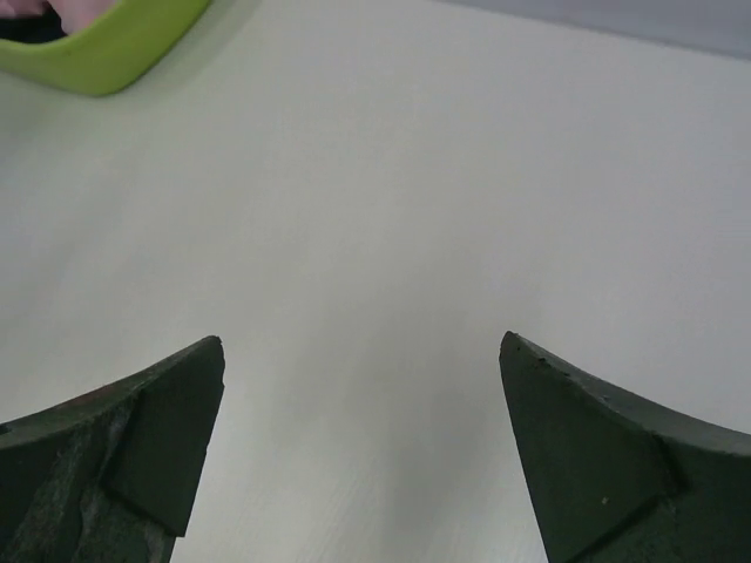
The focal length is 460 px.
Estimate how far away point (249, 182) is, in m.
0.41
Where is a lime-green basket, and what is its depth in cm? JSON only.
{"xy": [97, 61], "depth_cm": 45.0}
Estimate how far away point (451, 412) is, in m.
0.30
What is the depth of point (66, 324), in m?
0.38
